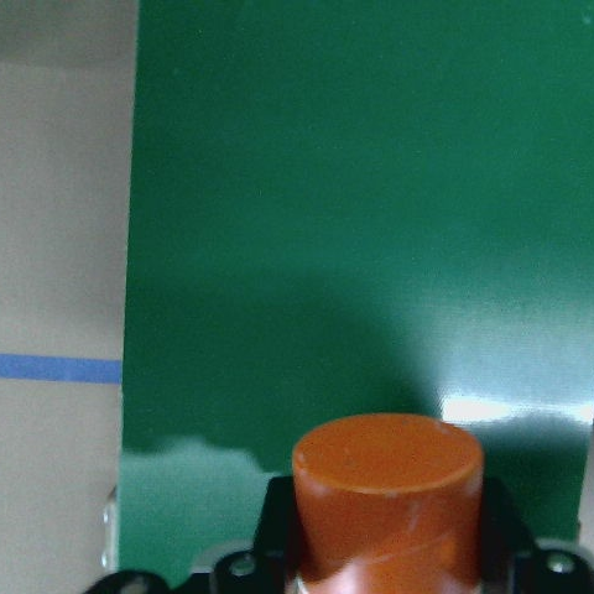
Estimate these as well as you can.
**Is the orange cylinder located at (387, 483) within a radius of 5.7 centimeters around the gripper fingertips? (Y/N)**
Y

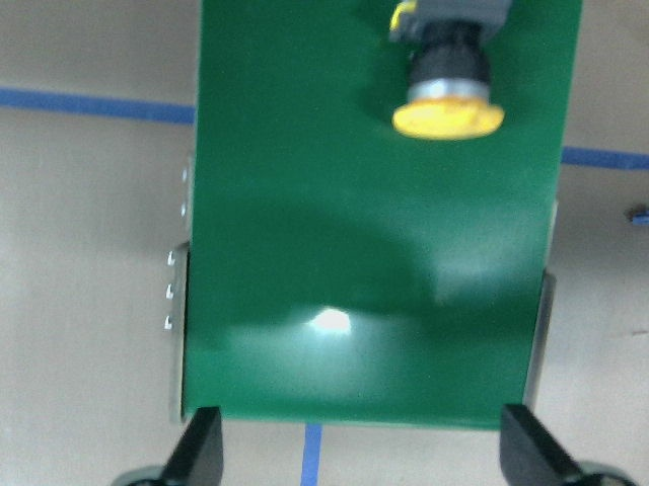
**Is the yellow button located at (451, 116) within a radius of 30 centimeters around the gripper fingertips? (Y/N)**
Y

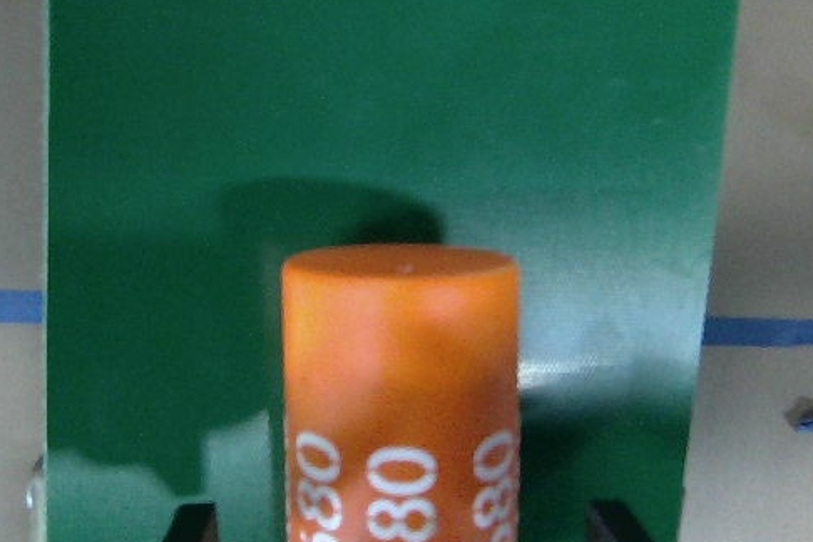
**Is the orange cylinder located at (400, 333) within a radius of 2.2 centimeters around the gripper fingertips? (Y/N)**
N

